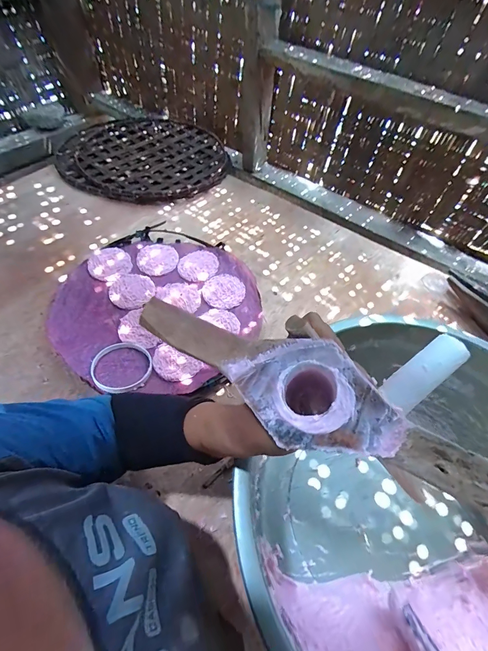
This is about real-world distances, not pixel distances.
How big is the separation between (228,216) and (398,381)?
572mm

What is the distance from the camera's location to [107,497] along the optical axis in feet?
0.917

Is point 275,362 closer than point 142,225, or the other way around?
point 275,362

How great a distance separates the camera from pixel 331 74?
2.011 feet

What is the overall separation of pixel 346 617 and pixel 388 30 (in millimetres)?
932

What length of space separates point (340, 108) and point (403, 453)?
2.683 feet

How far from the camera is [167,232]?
2.201 ft

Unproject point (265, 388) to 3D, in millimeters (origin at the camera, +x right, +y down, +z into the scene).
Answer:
(14, 41, 210)

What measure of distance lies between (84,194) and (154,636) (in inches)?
30.41

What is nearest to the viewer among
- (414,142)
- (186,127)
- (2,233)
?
(2,233)

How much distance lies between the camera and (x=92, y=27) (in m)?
0.755

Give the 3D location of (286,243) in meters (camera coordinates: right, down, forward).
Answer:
(0.094, -0.182, 0.718)

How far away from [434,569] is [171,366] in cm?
44.5

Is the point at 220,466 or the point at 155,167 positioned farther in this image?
the point at 155,167

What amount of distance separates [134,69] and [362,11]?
598 millimetres

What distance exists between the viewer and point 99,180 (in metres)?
0.734

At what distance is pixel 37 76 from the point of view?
3.201 ft

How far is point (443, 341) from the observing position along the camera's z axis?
0.297 m

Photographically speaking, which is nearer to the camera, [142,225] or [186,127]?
[142,225]

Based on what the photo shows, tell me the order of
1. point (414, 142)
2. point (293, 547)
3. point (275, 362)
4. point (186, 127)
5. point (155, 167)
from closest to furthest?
point (275, 362), point (293, 547), point (414, 142), point (155, 167), point (186, 127)

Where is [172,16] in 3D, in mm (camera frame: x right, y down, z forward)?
(-165, -713, 743)

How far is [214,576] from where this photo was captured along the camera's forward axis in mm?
391

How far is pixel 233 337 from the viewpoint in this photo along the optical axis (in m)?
0.224
